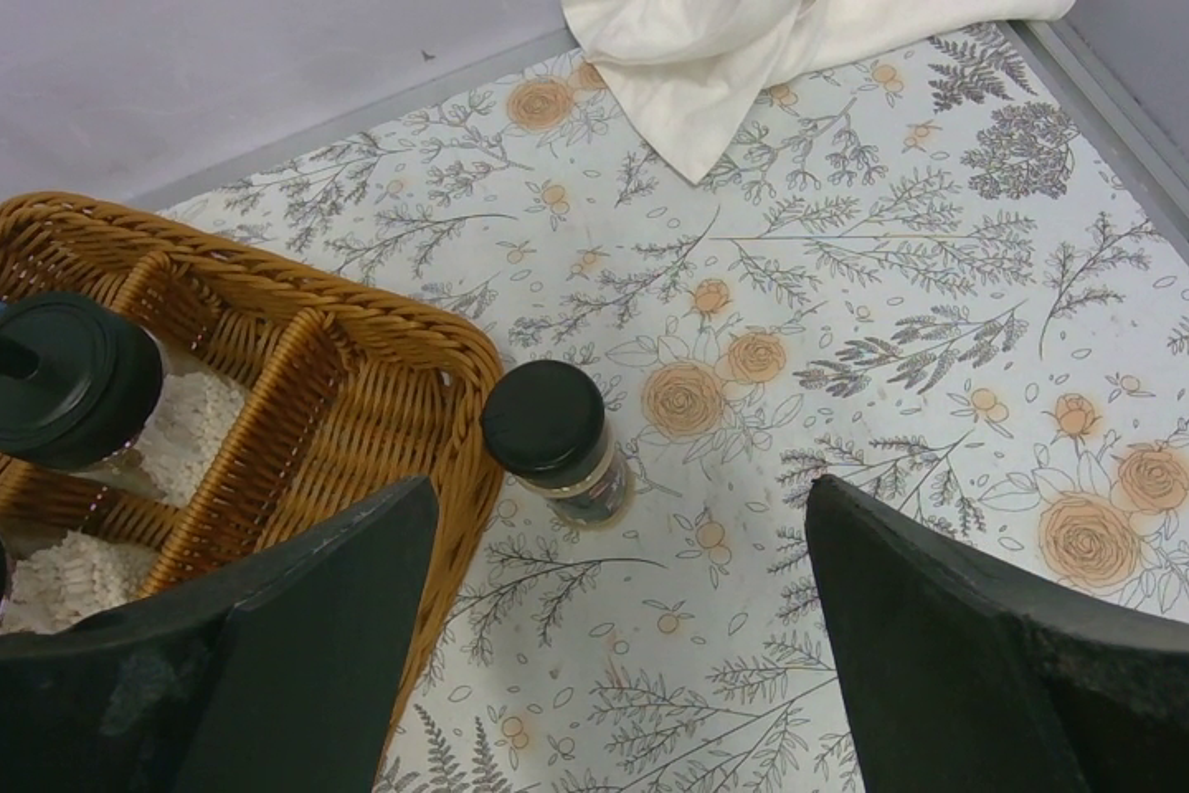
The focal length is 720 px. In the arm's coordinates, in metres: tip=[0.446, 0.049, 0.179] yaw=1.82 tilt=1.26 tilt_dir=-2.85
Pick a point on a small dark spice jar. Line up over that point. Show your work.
Small dark spice jar: pixel (549, 441)
Where the gripper would land: (675, 593)
Error right in the image ≈ -0.032 m
Error up in the image ≈ 0.036 m
Image right, in the arm's axes = (cos(yaw), sin(yaw)) = (cos(1.82), sin(1.82)) = (-0.247, 0.969)
Image up, in the arm's axes = (-sin(yaw), cos(yaw)) = (-0.969, -0.247)
Move = error right × image right + error up × image up = -0.032 × (-0.247, 0.969) + 0.036 × (-0.969, -0.247) = (-0.027, -0.040) m
Target = tip + move = (0.446, 0.049) + (-0.027, -0.040) = (0.419, 0.009) m
Distance to move = √((-0.027)² + (-0.040)²) = 0.048 m
Already lined up (within 0.02 m)? 0.048 ≥ 0.02, so no
